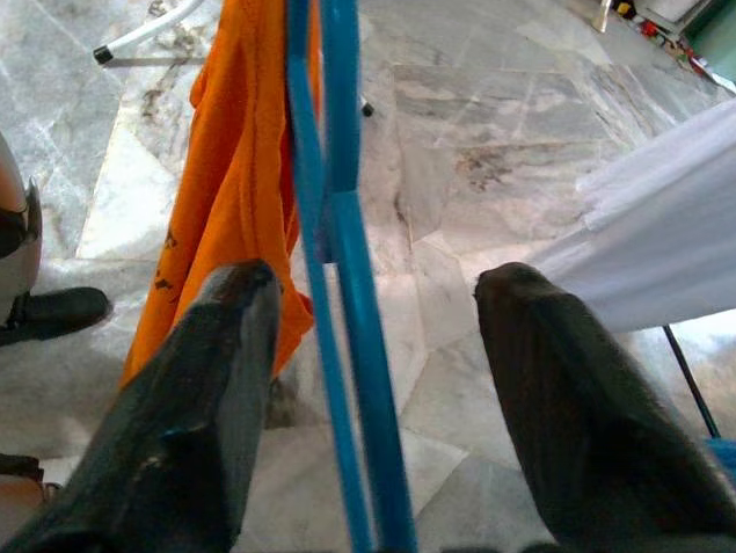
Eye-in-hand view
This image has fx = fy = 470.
Comparing the spot at x=410, y=247 and the spot at x=495, y=123, the smaller distance from the camera belongs to the spot at x=410, y=247.
Comparing the spot at x=463, y=357 and the spot at x=518, y=224, the smaller distance from the camera belongs to the spot at x=463, y=357.
Comparing the spot at x=64, y=466 and the spot at x=591, y=347, the smaller distance from the camera belongs to the spot at x=591, y=347.
The estimated depth of the spot at x=510, y=222 from the camera is 1135 millimetres.
